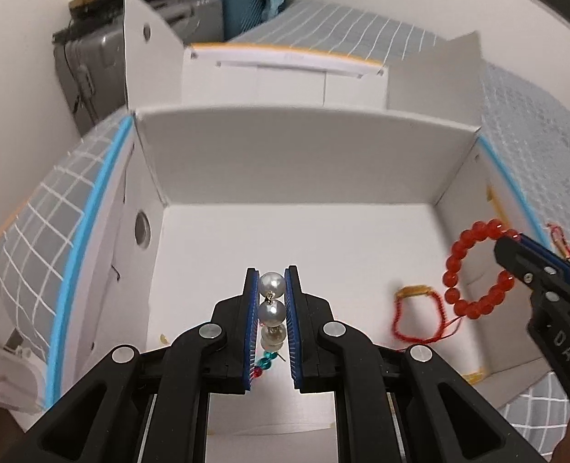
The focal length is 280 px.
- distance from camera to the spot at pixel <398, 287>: 0.254 m
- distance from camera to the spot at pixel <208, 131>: 0.208 m
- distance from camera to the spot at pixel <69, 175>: 0.282 m
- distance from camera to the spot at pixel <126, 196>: 0.183 m
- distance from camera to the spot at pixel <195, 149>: 0.221 m
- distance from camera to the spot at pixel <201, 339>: 0.072 m
